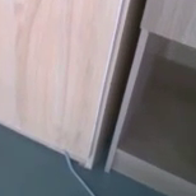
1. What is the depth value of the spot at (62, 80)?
Approximately 916 millimetres.
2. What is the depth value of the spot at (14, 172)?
Approximately 1136 millimetres.
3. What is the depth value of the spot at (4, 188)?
Approximately 1106 millimetres.
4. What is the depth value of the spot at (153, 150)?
Approximately 1107 millimetres.
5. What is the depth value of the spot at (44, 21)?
Approximately 809 millimetres.
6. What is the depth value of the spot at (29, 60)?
Approximately 911 millimetres.
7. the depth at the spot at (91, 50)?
Approximately 819 millimetres.
